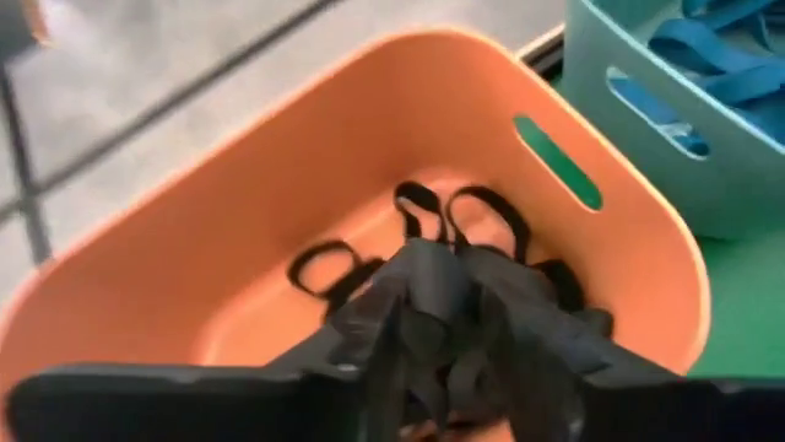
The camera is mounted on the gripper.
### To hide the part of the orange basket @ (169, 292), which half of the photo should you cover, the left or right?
left

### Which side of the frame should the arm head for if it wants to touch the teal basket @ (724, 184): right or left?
right

